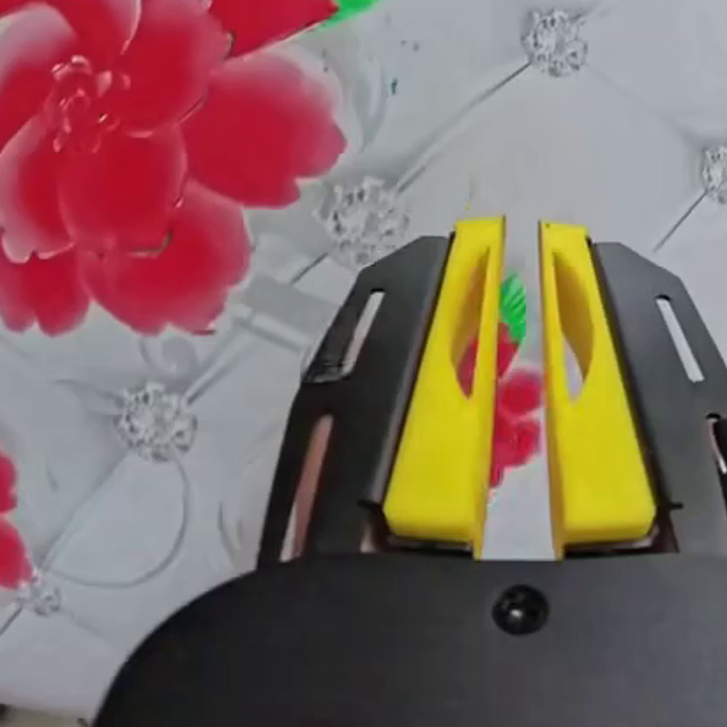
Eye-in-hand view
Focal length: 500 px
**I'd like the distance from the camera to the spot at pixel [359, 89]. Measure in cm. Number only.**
17.9

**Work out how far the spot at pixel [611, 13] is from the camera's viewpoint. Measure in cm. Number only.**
17.6

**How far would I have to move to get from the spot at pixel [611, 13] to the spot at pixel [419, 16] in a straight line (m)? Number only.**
0.101

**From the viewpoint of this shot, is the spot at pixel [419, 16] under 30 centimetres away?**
Yes

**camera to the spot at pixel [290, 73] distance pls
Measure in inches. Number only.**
6.9

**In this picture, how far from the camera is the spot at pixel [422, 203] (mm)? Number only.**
192

